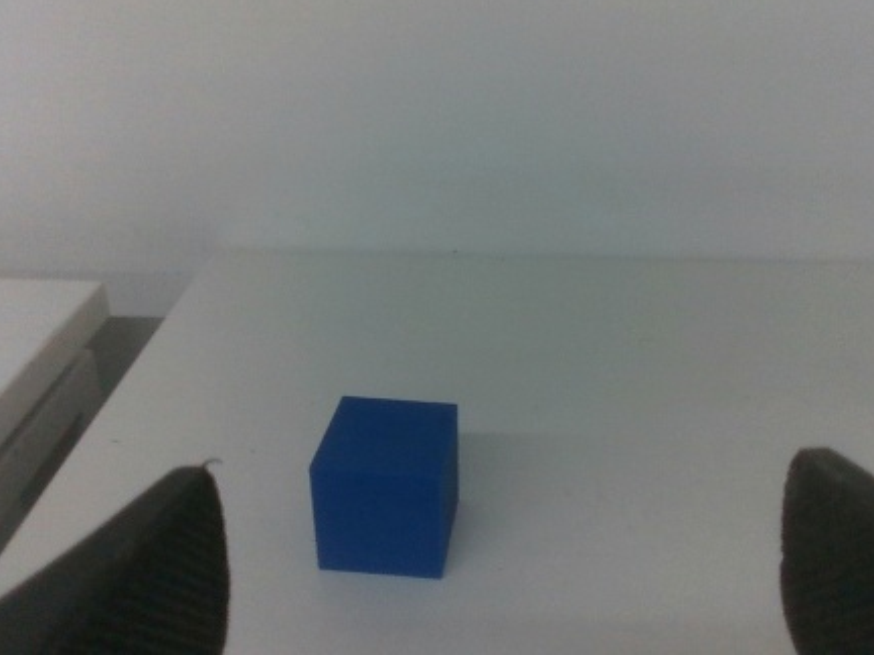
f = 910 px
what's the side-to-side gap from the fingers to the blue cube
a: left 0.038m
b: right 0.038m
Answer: a
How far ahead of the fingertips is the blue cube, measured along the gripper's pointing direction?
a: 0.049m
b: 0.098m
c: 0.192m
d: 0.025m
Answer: c
